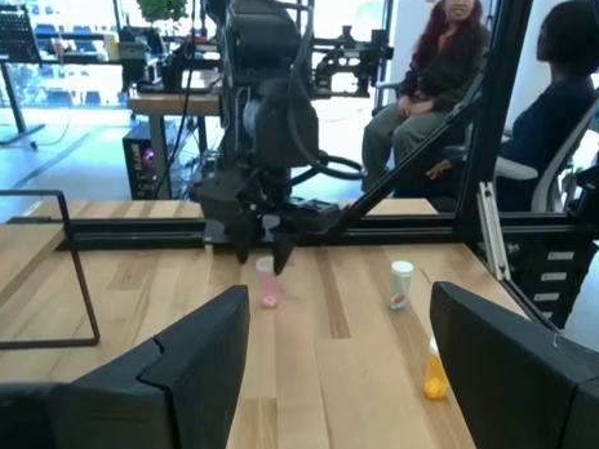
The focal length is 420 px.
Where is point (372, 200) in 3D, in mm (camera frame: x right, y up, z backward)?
(115, 37, -657)

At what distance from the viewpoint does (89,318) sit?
0.451m

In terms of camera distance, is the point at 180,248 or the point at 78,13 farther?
the point at 78,13

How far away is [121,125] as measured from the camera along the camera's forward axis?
13.113 feet

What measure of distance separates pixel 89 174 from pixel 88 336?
9.520ft

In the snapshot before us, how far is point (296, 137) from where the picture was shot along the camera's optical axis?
376mm

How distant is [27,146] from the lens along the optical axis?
3.575 m

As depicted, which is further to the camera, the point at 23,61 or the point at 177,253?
the point at 23,61

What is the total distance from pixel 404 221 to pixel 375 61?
1591 millimetres

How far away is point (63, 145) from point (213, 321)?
4.136m

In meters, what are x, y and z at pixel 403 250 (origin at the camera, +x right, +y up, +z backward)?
(0.168, -0.043, -0.674)

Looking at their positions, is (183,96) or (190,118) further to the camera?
(190,118)

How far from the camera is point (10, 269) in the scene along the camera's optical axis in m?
0.326

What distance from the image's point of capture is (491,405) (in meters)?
0.078

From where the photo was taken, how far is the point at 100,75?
3.655m

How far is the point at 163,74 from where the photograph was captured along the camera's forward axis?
6.052ft

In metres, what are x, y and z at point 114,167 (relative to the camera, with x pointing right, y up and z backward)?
(-1.407, 0.436, -3.174)

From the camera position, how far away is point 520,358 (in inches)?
2.68

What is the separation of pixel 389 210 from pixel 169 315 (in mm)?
456

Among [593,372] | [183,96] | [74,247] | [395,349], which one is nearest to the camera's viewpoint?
[593,372]

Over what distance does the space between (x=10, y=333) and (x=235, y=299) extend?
0.506 m

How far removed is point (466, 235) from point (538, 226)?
142mm

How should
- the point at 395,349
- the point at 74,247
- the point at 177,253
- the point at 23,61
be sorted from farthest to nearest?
the point at 23,61
the point at 177,253
the point at 395,349
the point at 74,247
